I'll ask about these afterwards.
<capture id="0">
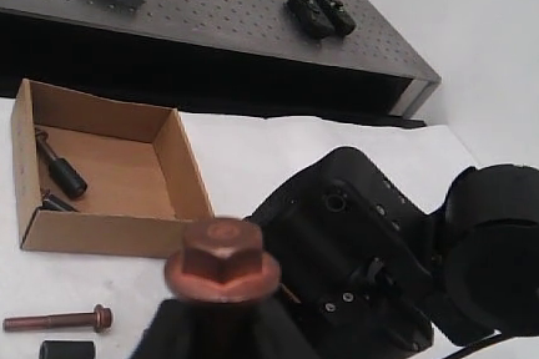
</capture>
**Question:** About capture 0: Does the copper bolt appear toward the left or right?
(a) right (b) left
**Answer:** (b) left

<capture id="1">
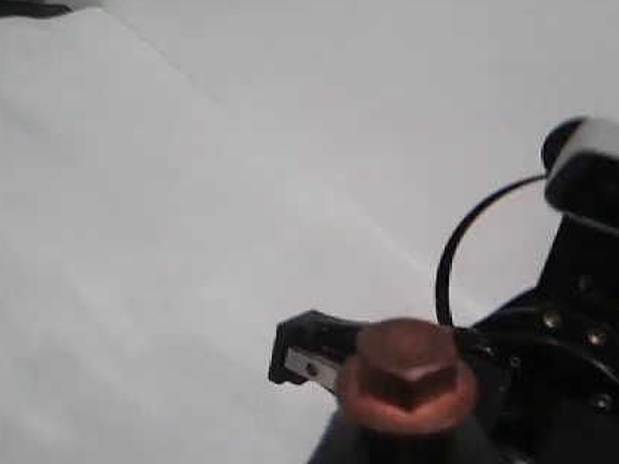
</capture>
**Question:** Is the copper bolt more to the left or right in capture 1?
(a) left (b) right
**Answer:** (b) right

